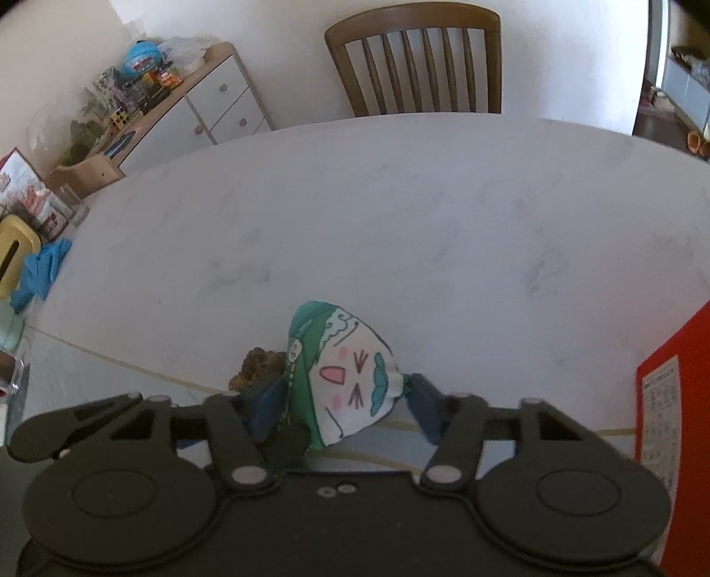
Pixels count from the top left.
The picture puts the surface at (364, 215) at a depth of two hundred thirty-nine millimetres.
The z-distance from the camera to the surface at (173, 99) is five hundred ninety-one millimetres.
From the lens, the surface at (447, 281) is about one hundred ninety-four millimetres away.
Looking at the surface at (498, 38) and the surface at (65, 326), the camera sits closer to the surface at (65, 326).
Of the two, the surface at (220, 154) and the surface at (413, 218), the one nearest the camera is the surface at (413, 218).
